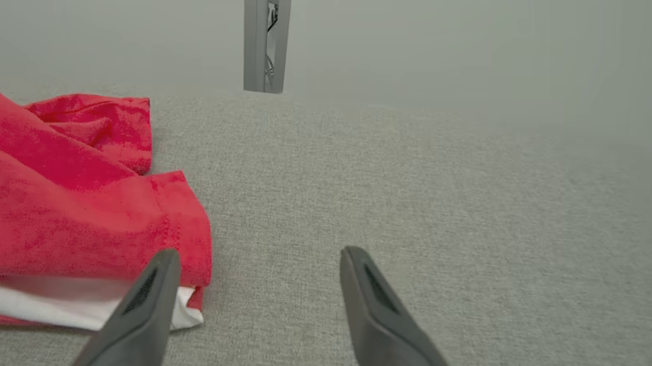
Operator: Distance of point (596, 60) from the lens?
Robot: 24.3 inches.
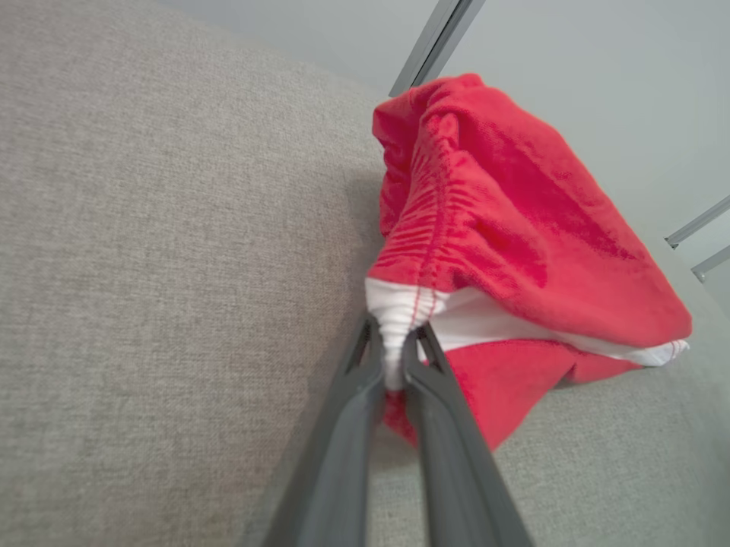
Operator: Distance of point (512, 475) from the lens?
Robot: 6.0 inches.
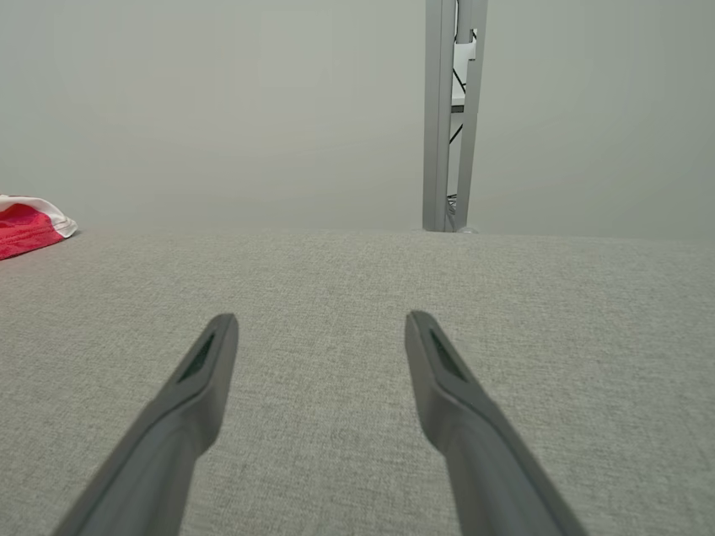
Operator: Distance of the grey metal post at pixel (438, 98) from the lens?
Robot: 21.4 inches.
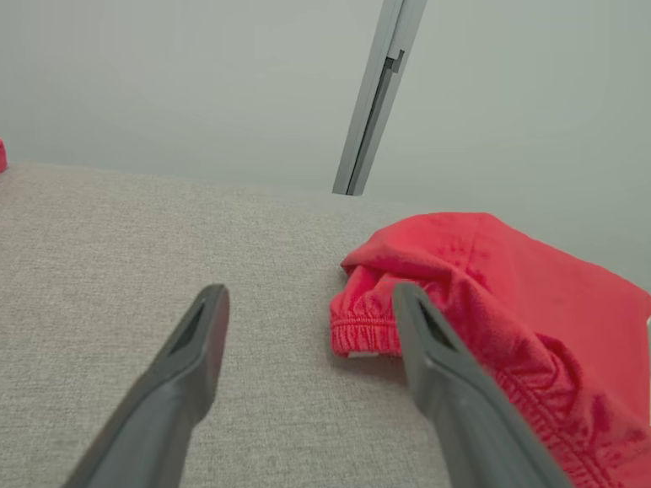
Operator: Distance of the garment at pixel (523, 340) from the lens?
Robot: 7.1 inches.
